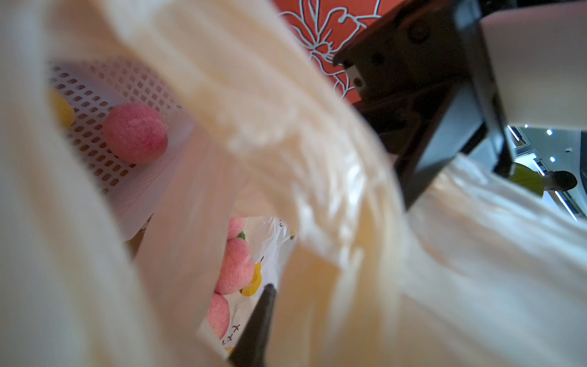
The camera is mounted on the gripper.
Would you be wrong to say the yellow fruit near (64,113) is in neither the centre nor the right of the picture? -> No.
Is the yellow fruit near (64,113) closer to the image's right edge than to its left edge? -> No.
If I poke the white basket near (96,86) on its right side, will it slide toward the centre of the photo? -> No.
